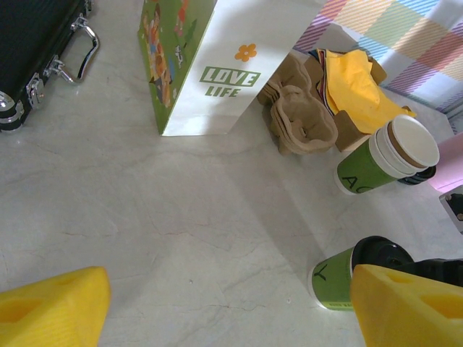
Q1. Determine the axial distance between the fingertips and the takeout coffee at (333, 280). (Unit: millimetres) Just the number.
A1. 190

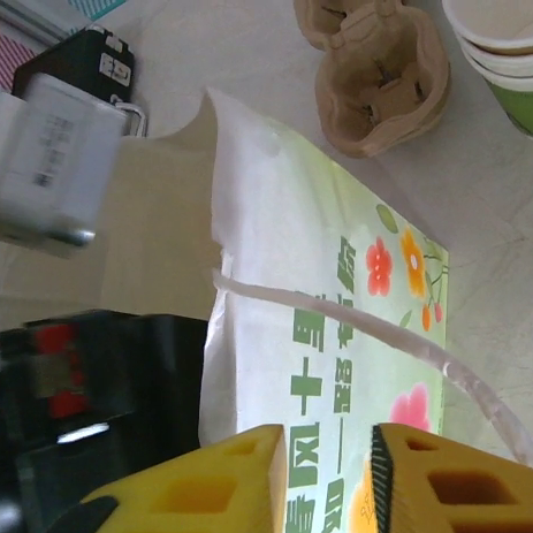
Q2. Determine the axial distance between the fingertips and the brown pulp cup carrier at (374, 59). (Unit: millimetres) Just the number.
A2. 344

